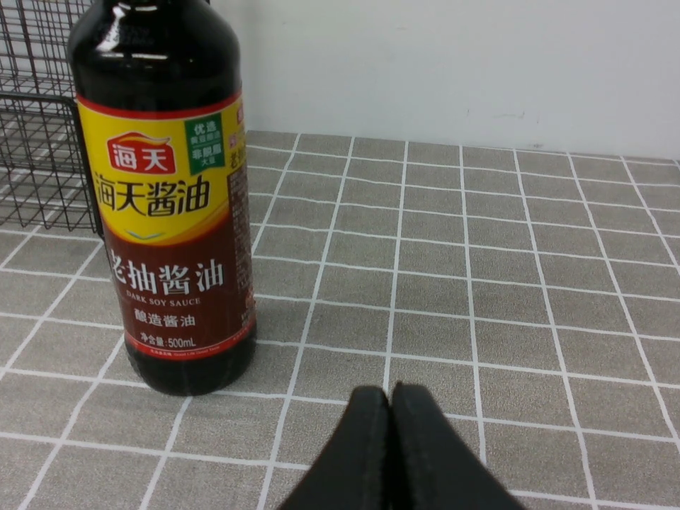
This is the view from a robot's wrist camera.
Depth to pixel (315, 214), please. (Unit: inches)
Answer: about 19 in
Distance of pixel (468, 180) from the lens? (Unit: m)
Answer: about 0.54 m
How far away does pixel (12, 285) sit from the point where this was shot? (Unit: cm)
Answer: about 41 cm
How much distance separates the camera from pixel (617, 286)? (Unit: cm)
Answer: about 42 cm
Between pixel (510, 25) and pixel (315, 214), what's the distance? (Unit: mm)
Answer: about 228 mm
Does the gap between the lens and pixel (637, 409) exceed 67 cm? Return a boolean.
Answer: false
